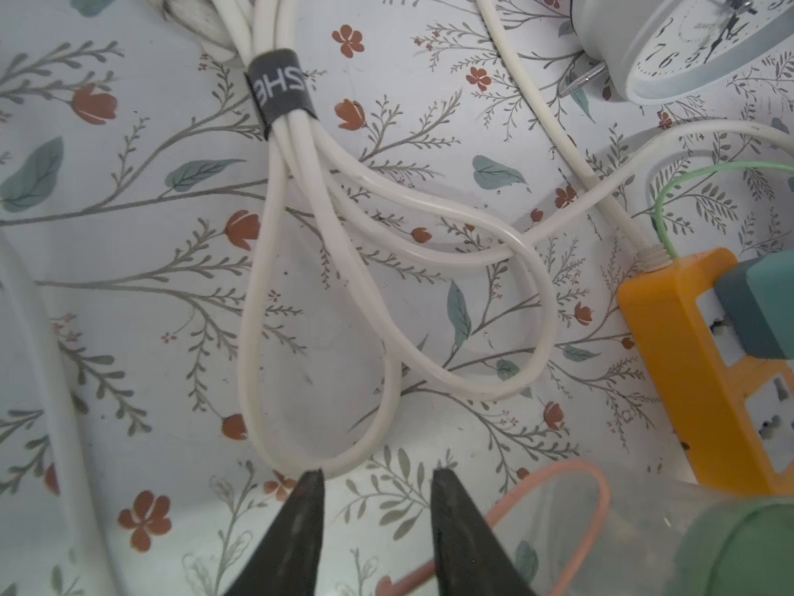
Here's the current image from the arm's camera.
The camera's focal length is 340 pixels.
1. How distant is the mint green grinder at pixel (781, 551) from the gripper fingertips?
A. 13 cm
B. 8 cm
A
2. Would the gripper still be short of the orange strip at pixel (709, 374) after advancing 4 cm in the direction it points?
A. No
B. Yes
B
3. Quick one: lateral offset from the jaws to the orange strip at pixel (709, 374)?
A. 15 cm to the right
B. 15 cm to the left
A
